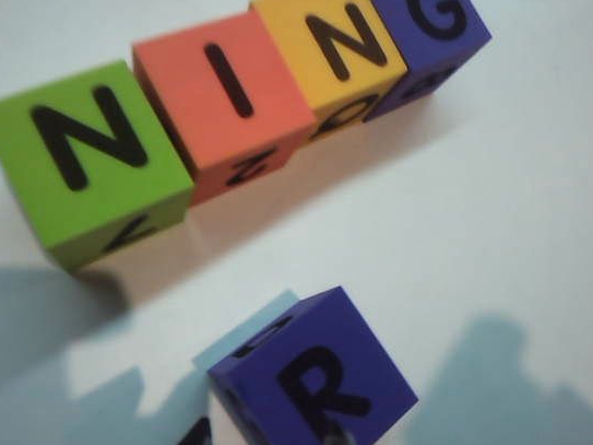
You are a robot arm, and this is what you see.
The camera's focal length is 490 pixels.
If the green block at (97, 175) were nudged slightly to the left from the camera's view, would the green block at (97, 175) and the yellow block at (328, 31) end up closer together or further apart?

Further apart.

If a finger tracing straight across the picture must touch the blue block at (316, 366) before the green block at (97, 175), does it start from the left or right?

Right.

